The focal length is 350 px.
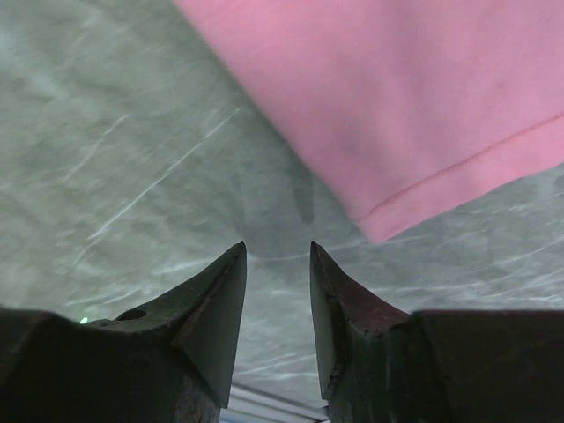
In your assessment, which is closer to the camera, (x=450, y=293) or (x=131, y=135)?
(x=131, y=135)

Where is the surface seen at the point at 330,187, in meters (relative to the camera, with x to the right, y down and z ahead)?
(0.017, -0.009, 0.136)

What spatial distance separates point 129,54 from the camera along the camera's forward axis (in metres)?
0.093

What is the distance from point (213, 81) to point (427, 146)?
7.8cm

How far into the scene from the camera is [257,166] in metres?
0.125

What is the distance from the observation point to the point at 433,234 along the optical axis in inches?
6.49

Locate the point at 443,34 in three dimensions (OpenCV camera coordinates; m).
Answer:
(0.044, -0.050, 0.098)

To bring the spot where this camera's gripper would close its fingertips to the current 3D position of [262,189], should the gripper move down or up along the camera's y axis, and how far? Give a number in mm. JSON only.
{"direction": "up", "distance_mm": 26}

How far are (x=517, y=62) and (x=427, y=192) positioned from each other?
0.182 ft

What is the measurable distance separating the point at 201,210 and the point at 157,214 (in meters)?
0.018

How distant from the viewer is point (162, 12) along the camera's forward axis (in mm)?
87

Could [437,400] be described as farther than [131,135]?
No

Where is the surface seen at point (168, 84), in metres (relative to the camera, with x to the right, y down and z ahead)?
(-0.035, -0.037, 0.100)

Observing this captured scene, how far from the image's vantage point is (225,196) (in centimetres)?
13.4

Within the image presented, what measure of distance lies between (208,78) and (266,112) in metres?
0.020

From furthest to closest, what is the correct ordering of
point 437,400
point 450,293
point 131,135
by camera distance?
point 450,293
point 131,135
point 437,400

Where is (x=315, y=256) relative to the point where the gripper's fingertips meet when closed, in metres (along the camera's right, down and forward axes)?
(0.015, -0.001, -0.020)

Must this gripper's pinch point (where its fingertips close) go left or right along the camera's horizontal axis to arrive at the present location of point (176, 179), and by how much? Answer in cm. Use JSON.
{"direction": "left", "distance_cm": 3.5}

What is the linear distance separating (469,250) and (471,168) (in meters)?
0.060

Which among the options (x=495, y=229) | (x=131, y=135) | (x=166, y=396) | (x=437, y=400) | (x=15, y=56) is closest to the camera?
(x=437, y=400)

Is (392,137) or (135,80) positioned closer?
(135,80)

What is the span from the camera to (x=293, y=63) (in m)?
0.100

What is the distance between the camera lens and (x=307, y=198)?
139 mm

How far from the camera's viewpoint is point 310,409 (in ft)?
1.198

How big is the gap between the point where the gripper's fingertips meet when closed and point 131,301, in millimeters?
89

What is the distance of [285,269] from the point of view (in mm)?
173

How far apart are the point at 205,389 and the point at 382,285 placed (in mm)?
132
